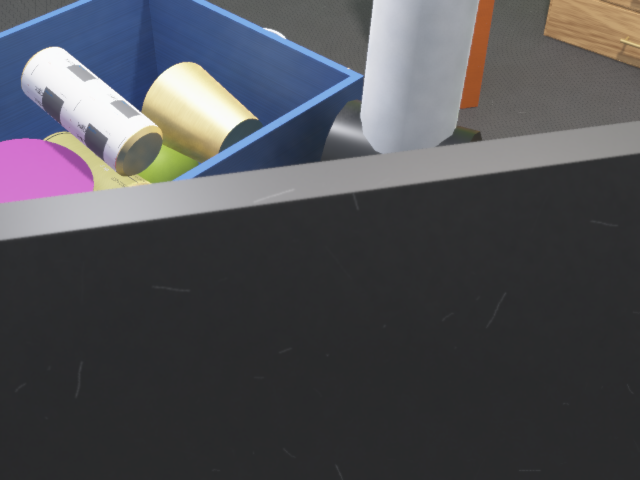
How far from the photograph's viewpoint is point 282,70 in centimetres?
84.9

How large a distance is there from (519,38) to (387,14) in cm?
221.3

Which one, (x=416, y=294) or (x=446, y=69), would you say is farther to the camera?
(x=446, y=69)

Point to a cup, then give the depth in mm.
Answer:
(196, 113), 792 mm

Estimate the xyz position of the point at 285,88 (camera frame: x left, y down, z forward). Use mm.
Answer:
(34, -147, 860)

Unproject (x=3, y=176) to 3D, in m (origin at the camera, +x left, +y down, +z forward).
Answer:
(0.265, -0.053, 0.741)

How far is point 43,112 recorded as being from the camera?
2.979 ft

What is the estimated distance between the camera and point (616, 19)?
255.6cm

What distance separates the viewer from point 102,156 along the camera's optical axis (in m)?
0.754

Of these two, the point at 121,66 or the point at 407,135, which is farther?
the point at 121,66

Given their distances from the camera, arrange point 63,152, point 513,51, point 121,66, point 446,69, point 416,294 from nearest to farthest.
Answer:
1. point 416,294
2. point 446,69
3. point 63,152
4. point 121,66
5. point 513,51

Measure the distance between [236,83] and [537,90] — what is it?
1761mm

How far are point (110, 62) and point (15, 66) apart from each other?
0.115 meters

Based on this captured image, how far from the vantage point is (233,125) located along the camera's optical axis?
783 millimetres

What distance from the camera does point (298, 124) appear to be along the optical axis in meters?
0.747

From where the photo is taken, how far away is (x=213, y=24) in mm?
888

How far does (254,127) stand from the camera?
0.806 meters

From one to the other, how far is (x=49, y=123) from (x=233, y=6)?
203.6cm
